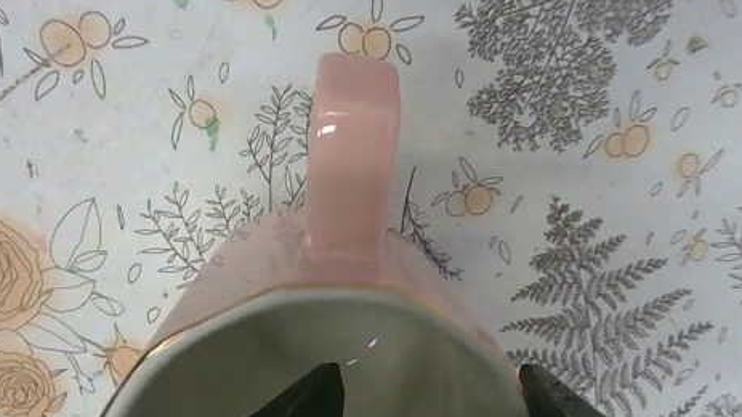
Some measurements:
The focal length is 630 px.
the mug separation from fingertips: 5.4 cm
